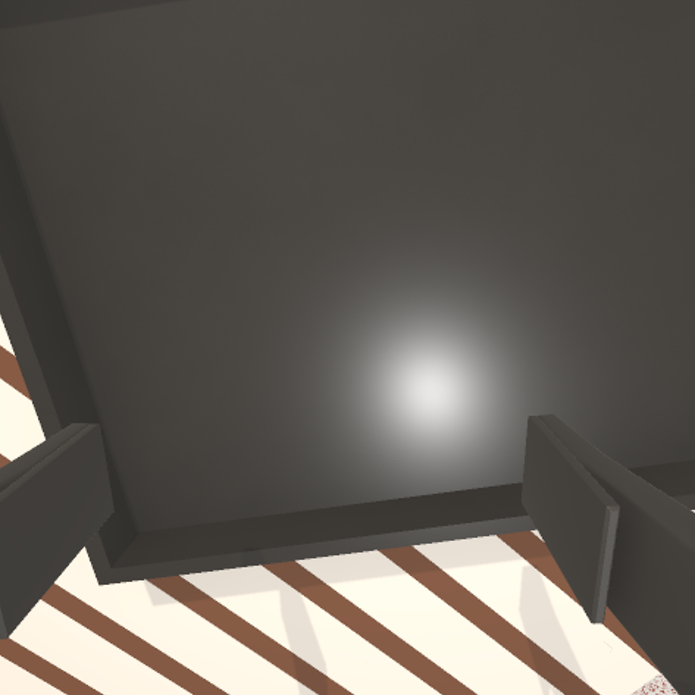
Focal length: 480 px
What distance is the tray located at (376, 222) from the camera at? 6.7 inches
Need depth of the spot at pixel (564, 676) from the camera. 9.0 inches
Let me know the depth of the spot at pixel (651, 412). 7.3 inches
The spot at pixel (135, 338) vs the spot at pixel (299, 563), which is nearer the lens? the spot at pixel (135, 338)
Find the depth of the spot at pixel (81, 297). 7.1 inches
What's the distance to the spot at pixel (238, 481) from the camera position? 7.9 inches
